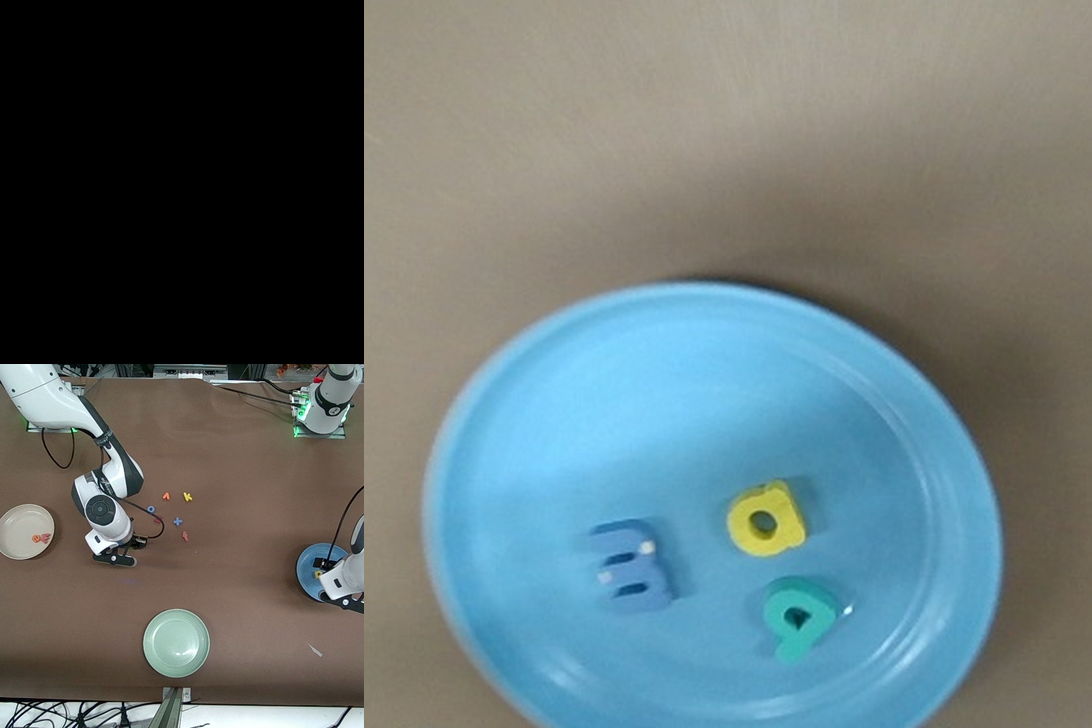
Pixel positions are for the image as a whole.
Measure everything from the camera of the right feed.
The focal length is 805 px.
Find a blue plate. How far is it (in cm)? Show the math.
Pixel: (536, 460)
Edge pixels: (425, 535), (1002, 535)
Size in pixels = 1002 − 425 = 577 px
True size ≈ 19.7 cm
Distance = focal length × true size ÷ size in pixels = 805 × 19.7 ÷ 577 = 27.5 cm
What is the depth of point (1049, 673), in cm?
30.6
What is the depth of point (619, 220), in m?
0.257
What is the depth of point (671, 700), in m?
0.317
